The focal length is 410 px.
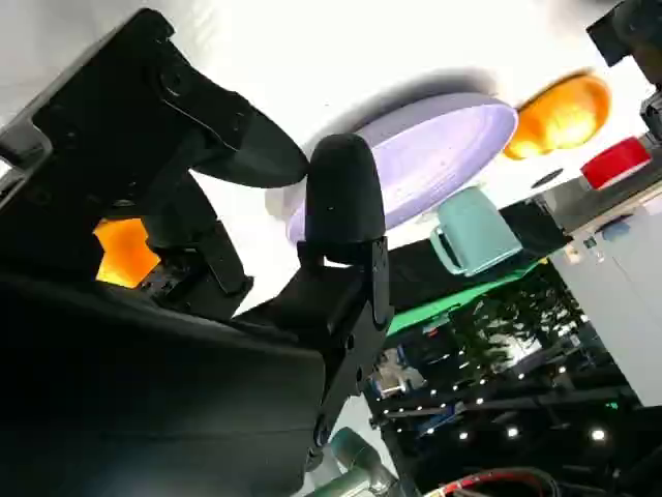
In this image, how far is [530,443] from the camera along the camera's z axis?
409.8cm

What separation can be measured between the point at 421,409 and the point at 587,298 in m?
2.419

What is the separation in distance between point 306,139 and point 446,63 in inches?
3.73

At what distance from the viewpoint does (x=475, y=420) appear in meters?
4.494

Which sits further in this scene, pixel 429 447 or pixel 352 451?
pixel 429 447

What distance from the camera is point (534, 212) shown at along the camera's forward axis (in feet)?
3.858

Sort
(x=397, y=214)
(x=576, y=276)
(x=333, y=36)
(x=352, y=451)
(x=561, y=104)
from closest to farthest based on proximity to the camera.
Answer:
1. (x=333, y=36)
2. (x=561, y=104)
3. (x=397, y=214)
4. (x=352, y=451)
5. (x=576, y=276)

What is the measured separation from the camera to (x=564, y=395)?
13.027 ft

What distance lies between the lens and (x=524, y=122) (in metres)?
0.340

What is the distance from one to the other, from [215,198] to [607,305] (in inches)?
120.55

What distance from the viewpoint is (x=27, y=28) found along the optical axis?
5.01 inches

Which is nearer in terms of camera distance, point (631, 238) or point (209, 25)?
point (209, 25)

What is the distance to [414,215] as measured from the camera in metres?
0.409

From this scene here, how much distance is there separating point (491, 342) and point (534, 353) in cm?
42.8

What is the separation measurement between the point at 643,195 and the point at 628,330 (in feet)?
4.025

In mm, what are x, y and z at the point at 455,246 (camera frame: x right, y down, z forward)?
(156, -7, 510)

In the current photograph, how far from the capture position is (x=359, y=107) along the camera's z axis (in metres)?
0.242

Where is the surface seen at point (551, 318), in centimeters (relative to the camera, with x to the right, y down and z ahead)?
(211.2, 63.2, 386.0)

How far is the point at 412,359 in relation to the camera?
13.916ft

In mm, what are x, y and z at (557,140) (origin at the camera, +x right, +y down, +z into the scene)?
(191, -95, 341)

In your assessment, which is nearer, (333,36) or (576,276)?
(333,36)

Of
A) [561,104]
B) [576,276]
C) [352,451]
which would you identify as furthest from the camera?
[576,276]

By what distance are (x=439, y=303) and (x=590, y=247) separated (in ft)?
6.901
